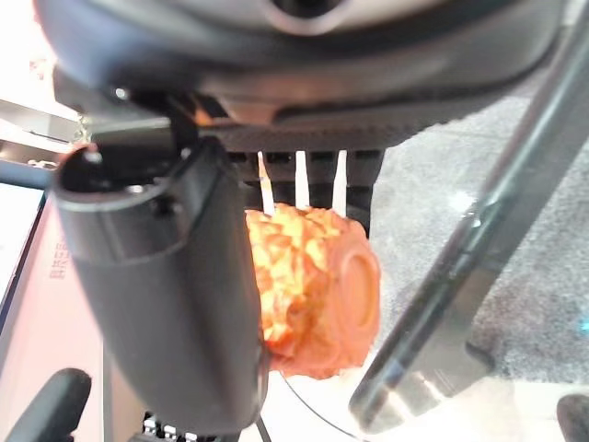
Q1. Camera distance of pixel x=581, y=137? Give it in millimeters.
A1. 189 millimetres from the camera.

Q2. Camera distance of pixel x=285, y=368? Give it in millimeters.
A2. 92 millimetres from the camera.

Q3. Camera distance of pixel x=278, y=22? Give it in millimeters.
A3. 42 millimetres from the camera.

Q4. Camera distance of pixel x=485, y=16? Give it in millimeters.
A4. 42 millimetres from the camera.

